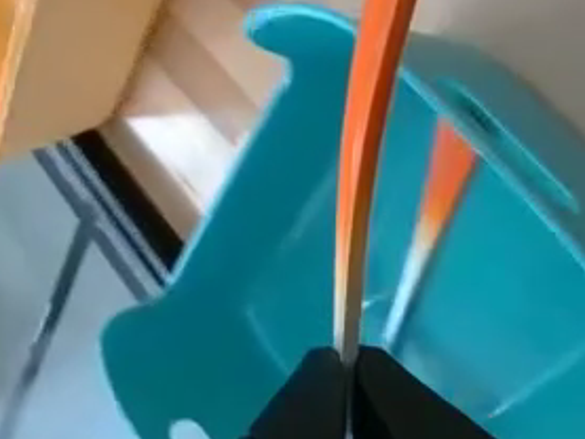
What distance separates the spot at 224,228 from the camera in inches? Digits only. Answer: 11
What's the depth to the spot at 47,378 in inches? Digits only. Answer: 104
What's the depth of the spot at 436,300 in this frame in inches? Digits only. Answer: 10
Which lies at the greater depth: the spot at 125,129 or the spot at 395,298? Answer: spot at 125,129
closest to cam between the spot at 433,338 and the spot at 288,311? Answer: spot at 433,338
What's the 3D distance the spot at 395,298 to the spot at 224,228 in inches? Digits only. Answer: 3
